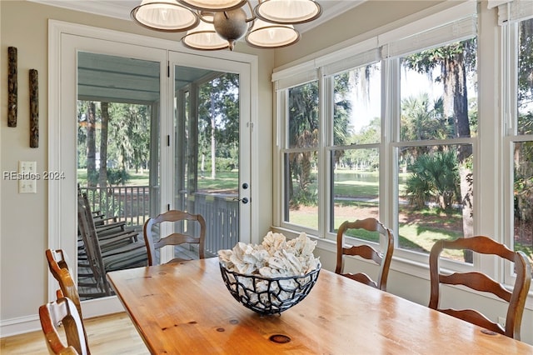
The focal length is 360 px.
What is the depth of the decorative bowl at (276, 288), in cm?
118.9
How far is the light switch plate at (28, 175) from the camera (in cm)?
279.7
